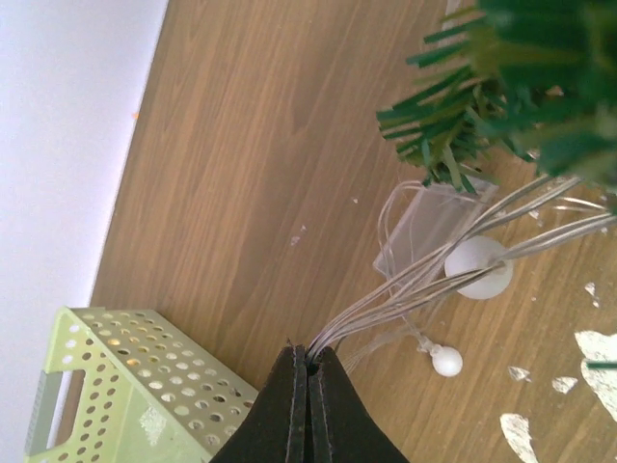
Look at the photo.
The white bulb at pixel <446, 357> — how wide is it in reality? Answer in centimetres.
1.6
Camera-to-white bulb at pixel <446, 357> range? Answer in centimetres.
20.9
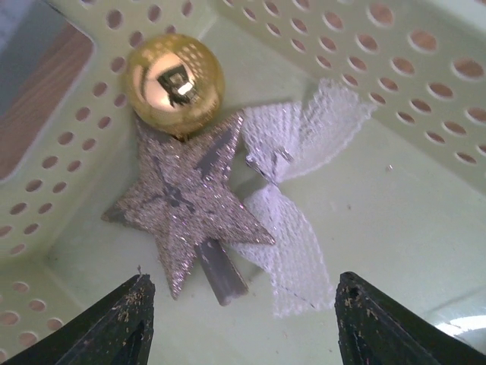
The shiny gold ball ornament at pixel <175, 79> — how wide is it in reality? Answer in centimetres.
4.8
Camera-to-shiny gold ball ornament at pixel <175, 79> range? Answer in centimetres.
14.0
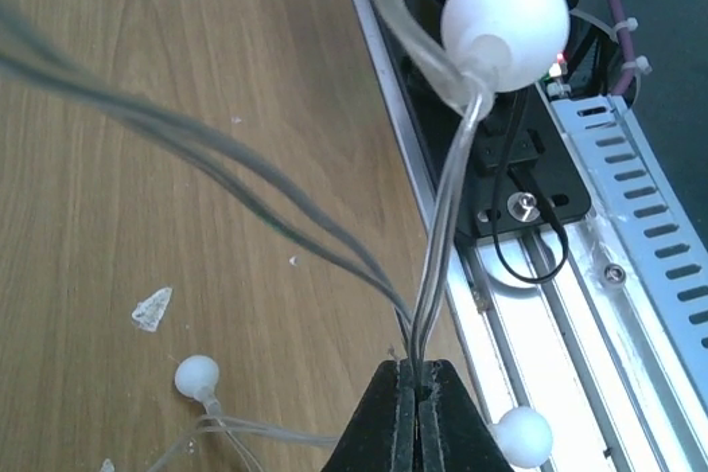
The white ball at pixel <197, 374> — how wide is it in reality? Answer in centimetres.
1.6
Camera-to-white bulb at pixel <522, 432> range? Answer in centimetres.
20.4
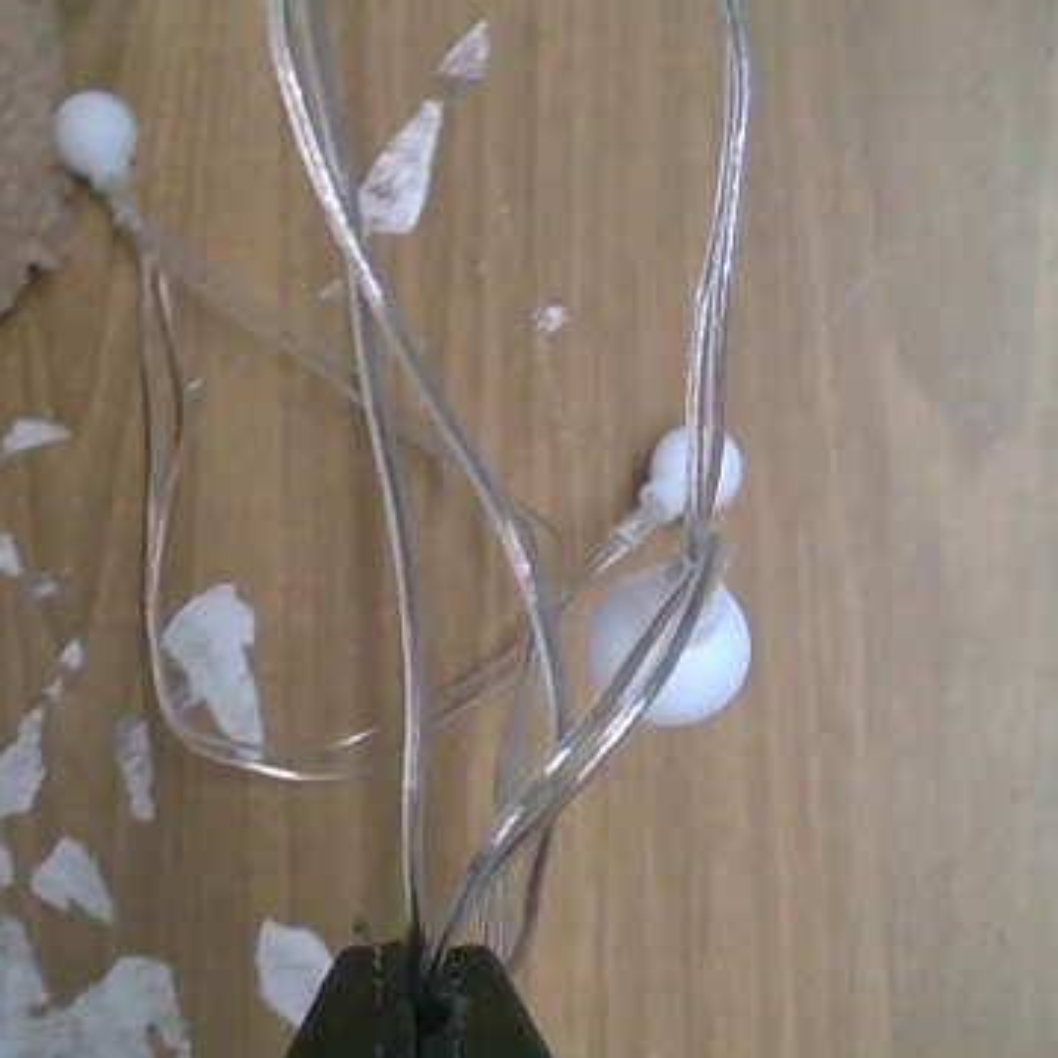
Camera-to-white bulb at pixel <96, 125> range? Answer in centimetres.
22.0
